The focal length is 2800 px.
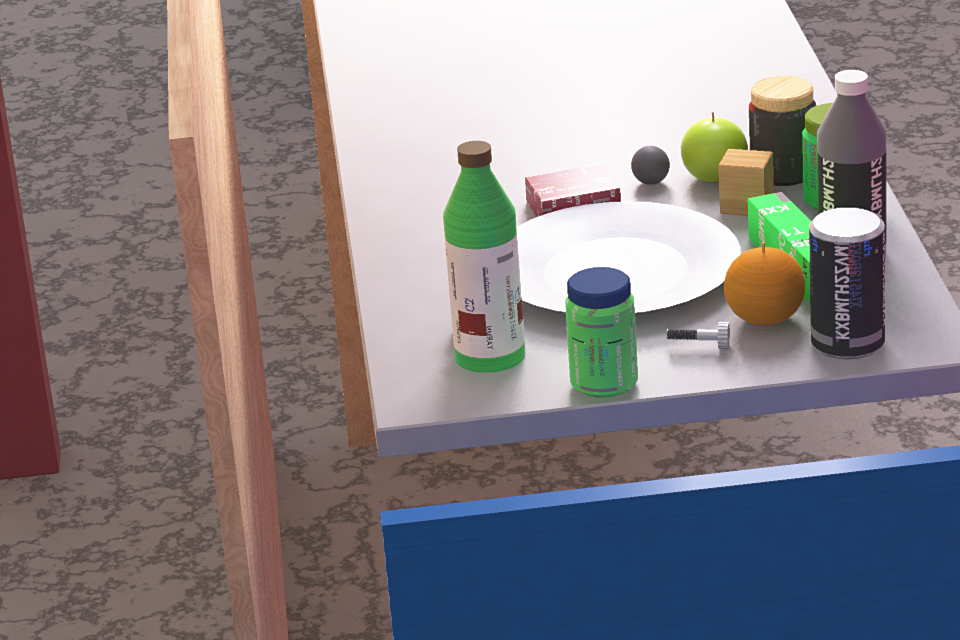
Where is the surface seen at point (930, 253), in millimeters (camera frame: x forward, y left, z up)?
(4714, -759, 112)

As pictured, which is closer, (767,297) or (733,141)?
(767,297)

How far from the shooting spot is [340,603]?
3891 millimetres

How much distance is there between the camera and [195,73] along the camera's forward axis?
2.524m

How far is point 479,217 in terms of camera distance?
8.049 ft

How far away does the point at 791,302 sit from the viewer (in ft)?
8.308

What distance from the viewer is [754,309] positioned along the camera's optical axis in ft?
8.302

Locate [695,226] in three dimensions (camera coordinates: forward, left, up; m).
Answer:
(2.723, -0.210, 0.091)

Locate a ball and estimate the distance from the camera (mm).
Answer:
(650,165), 2824 mm

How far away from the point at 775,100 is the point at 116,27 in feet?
10.931

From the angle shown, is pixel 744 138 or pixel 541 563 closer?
pixel 541 563

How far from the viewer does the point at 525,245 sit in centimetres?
271.6

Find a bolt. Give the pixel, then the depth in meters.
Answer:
(704, 335), 2.525 meters

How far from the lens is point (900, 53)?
5489 mm

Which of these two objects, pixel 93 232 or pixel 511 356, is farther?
pixel 93 232

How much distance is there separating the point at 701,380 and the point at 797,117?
0.415 meters

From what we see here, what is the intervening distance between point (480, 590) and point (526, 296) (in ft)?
1.848

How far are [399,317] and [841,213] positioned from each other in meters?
0.433

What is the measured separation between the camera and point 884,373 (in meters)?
2.471
